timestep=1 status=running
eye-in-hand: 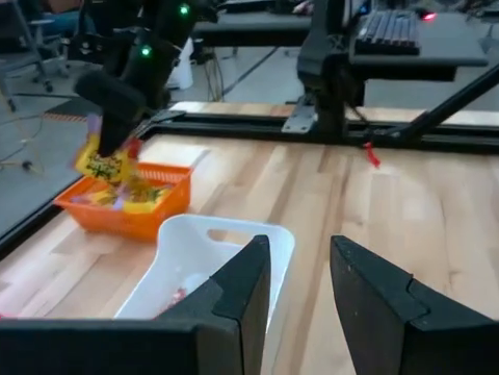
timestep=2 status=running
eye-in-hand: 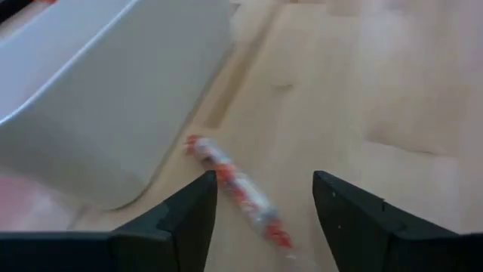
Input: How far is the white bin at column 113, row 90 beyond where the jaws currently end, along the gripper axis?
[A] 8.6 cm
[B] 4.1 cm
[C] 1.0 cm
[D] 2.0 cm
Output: C
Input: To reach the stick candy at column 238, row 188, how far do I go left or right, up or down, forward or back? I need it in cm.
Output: Left 1.3 cm; down 1.3 cm; forward 1.4 cm.
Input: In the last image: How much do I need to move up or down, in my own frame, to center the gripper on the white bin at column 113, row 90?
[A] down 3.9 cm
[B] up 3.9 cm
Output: B
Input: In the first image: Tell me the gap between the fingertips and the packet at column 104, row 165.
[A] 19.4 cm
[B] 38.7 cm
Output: B
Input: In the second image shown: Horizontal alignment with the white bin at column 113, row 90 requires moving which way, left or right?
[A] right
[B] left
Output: B
